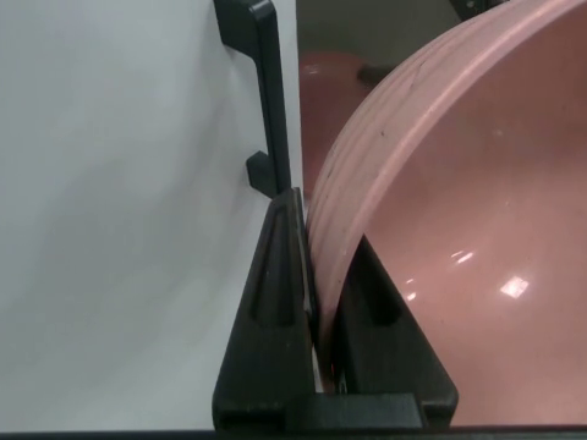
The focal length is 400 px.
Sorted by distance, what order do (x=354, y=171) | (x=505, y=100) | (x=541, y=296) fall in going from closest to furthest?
(x=354, y=171), (x=505, y=100), (x=541, y=296)

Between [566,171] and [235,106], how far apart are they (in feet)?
0.461

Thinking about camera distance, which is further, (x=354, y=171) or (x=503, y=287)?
(x=503, y=287)

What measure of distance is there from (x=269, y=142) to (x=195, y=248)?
76 mm

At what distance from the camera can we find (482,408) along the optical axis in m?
0.144

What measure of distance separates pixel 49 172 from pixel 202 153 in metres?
0.071

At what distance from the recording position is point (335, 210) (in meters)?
0.086

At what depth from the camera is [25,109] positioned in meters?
0.119

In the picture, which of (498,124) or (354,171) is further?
(498,124)

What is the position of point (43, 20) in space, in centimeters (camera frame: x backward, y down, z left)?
(-11.0, -5.7, 7.2)

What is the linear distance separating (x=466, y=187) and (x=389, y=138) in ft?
0.277

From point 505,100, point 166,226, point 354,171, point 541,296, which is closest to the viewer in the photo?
point 354,171

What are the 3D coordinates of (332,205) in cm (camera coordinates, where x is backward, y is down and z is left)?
(-8.8, -0.3, -0.8)

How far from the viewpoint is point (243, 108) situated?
198mm

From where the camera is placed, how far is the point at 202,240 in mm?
230

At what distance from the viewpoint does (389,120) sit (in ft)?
0.269

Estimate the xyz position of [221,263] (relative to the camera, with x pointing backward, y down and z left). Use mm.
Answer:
(-259, 28, 47)

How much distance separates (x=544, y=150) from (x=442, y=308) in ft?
0.224

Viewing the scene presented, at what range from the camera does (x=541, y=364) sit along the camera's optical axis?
0.152 meters

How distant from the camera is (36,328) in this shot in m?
0.167

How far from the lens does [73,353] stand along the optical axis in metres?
0.195

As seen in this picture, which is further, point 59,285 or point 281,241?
point 59,285

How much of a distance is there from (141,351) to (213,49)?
18.1 cm
